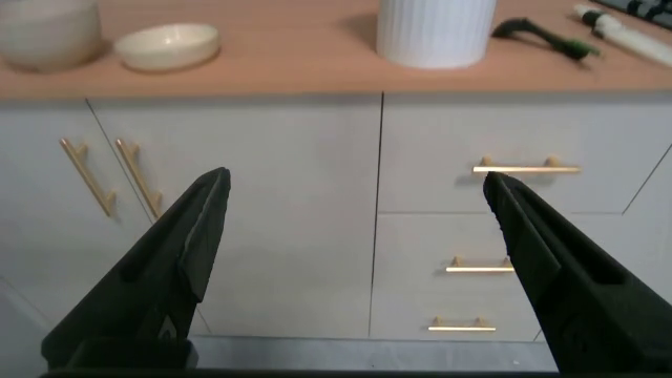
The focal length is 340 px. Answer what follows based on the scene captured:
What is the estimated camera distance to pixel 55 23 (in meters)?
0.41

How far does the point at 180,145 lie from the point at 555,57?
20.56 inches

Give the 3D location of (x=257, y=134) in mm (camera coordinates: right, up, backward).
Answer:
(-106, 73, -471)

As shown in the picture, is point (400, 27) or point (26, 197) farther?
point (26, 197)

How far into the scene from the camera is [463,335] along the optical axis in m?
0.82

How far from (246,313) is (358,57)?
633mm

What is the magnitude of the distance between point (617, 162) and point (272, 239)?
1.797ft

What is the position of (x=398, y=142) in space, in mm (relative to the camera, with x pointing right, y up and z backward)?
(87, 63, -470)

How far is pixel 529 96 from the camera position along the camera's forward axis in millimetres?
419

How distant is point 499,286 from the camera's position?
0.68 metres

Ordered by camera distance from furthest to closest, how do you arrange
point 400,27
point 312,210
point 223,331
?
1. point 223,331
2. point 312,210
3. point 400,27

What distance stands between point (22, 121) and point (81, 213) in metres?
0.20

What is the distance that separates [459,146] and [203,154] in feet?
1.20

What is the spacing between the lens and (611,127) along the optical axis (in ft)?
1.47

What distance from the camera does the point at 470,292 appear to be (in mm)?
699

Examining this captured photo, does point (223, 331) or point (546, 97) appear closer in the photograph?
point (546, 97)

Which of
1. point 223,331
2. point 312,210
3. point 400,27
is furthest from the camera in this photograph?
point 223,331

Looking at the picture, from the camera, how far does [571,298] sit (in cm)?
7.8

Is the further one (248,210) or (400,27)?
(248,210)

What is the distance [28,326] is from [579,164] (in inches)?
47.44

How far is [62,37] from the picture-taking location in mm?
428

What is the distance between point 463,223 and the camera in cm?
57.0

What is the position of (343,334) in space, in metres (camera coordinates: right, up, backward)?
(0.022, -0.357, -0.837)
